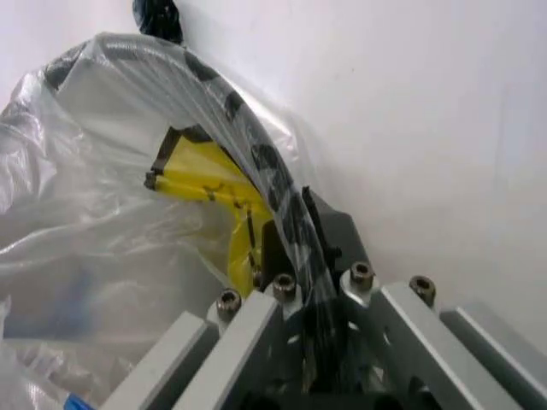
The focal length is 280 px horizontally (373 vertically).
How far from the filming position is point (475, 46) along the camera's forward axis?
29.3cm

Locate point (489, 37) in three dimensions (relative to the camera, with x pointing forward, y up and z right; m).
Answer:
(0.287, 0.134, 0.229)

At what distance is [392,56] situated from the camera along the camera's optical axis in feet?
1.054

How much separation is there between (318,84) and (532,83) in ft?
0.740

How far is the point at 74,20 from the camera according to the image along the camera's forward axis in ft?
1.500

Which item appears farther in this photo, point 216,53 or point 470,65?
point 216,53

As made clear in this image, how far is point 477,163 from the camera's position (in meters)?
0.325

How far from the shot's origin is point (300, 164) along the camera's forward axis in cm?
39.5

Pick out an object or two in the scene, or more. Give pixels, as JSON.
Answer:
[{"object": "bag film", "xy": [112, 214]}]

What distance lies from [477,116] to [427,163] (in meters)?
0.062

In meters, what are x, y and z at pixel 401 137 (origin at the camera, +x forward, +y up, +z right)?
(0.345, 0.065, 0.162)

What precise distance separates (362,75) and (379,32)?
0.128 feet

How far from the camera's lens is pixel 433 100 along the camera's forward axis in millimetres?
321

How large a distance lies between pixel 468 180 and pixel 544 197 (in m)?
0.077

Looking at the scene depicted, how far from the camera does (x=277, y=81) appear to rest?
1.231ft

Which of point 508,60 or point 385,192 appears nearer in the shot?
point 508,60

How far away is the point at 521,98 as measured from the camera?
0.964 ft
